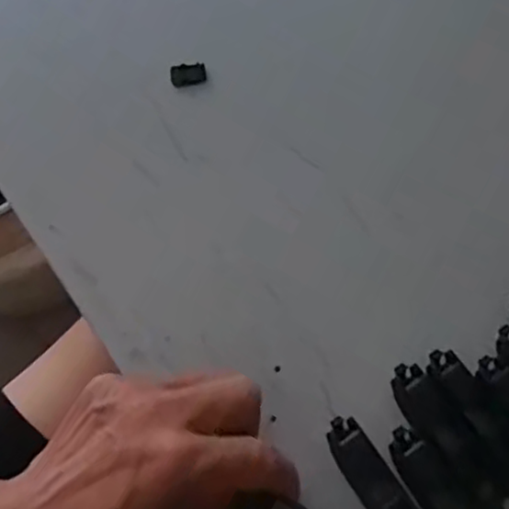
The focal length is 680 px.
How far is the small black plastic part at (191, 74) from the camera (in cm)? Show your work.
Edge pixels: (169, 77), (207, 73)
Actual size ≈ 2.2 cm
Apparent size = √((207 - 169)² + (77 - 73)²) = 38 px
Depth = focal length · actual size / apparent size = 680 · 2.2 / 38 = 39.4 cm
